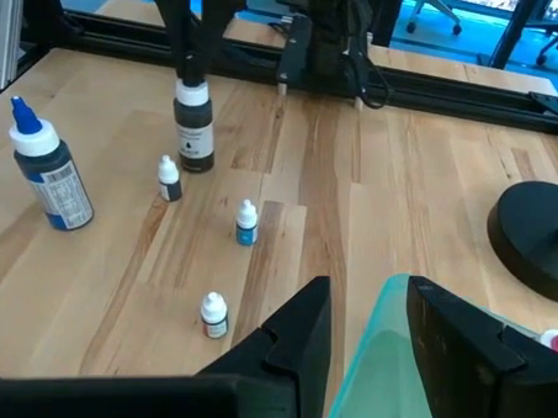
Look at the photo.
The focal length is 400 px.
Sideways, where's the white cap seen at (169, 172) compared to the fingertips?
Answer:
6.4 inches to the left
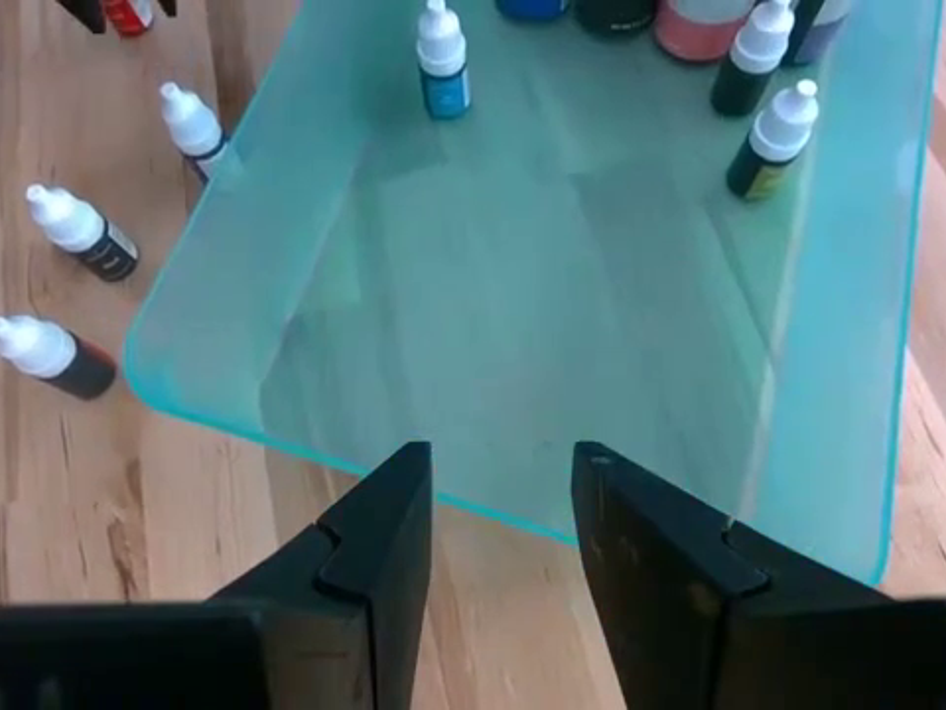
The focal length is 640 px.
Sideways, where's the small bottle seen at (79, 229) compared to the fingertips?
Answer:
5.5 inches to the left
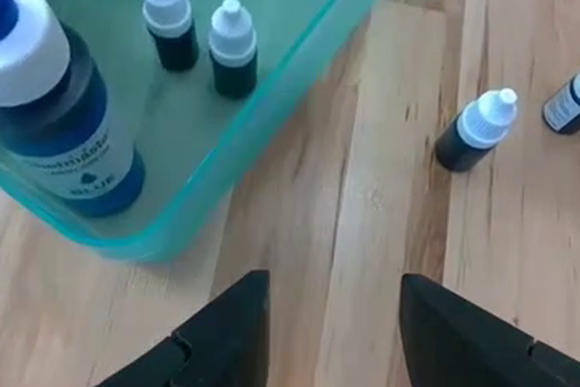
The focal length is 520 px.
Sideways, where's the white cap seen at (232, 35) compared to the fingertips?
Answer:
1.4 inches to the left
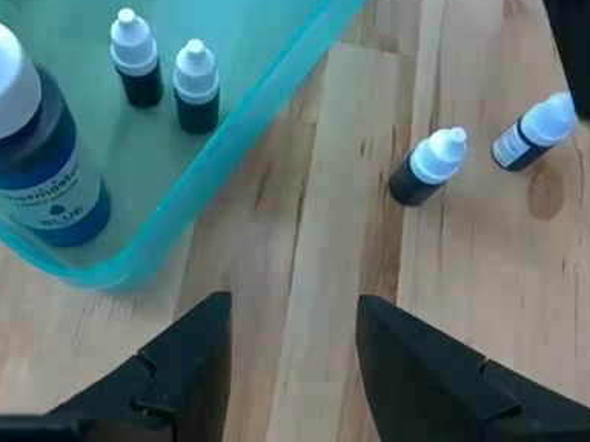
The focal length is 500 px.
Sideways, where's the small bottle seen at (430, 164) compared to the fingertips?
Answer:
2.2 inches to the right
